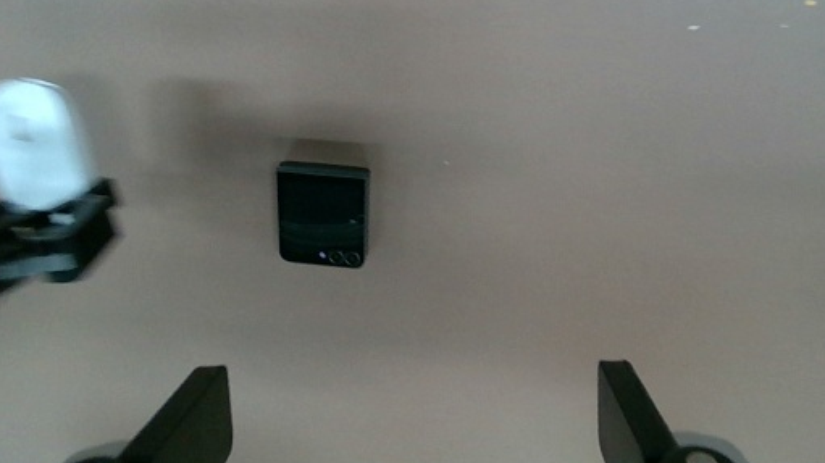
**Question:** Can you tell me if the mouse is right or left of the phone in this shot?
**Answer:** left

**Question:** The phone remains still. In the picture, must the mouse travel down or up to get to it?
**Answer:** down

